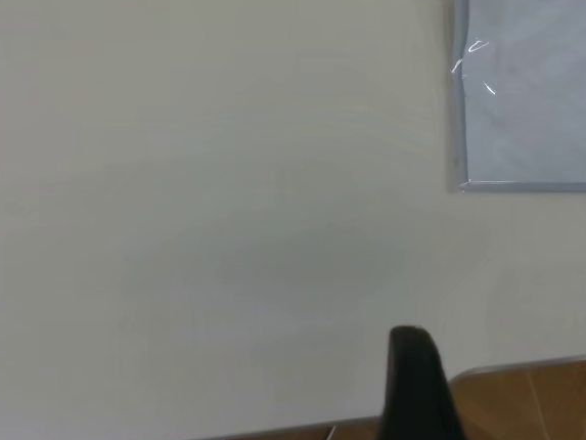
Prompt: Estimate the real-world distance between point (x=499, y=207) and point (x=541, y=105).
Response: Around 4.4 inches.

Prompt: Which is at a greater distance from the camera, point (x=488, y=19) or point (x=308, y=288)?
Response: Probably point (x=488, y=19).

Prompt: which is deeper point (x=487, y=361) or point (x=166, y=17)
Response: The more distant is point (x=166, y=17).

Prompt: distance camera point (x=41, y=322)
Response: It's roughly 18.7 inches from the lens.

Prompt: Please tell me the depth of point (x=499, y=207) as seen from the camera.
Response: Close to 19.9 inches.

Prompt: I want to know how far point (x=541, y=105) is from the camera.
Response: Depth: 21.6 inches.

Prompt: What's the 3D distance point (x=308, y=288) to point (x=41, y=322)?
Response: Best guess: 7.9 inches.

